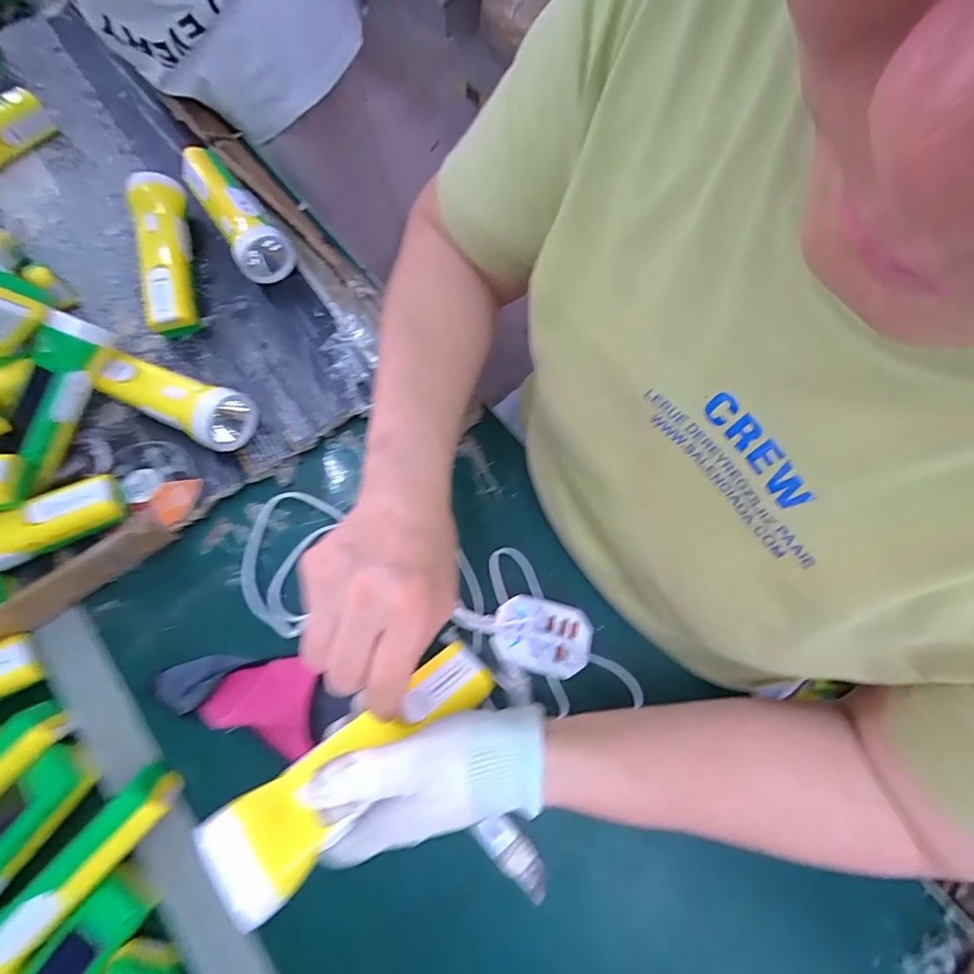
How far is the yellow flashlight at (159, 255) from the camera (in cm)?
48.9
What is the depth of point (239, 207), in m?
0.481
